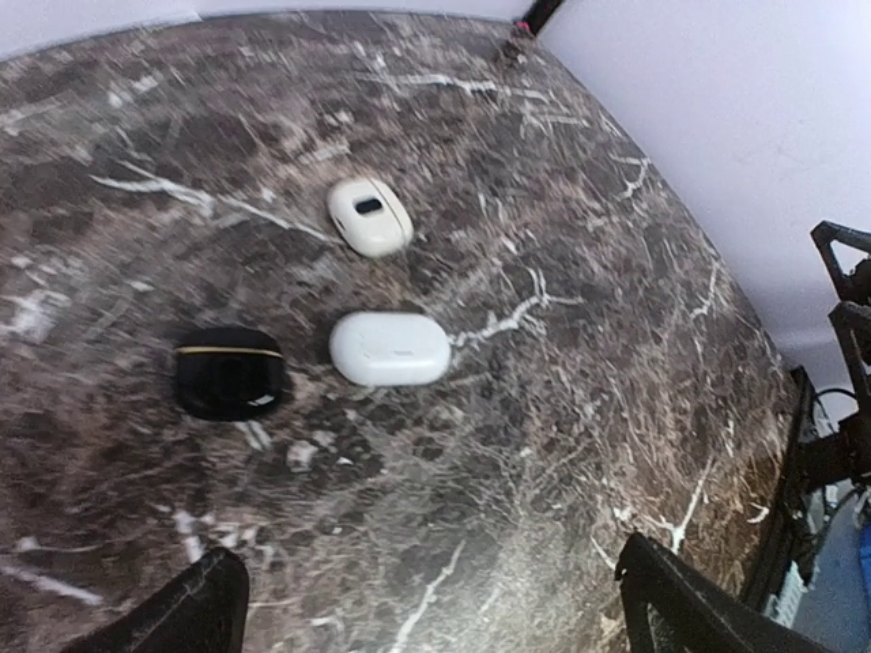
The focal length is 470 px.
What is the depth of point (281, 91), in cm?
32.2
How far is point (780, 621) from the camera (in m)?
0.32
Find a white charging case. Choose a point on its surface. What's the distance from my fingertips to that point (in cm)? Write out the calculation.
Where the fingertips would meet: pixel (435, 576), depth ≈ 9.2 cm
White charging case: pixel (376, 347), depth ≈ 23.7 cm
Forward = object depth - fingertip depth = 23.7 - 9.2 = 14.5 cm
Right of the fingertips ≈ -2.7 cm
Down from the fingertips ≈ -4.5 cm
Distance = √(forward² + right² + down²) = √(14.5² + (-2.7)² + (-4.5)²) = 15.4 cm
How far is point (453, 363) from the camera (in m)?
0.28
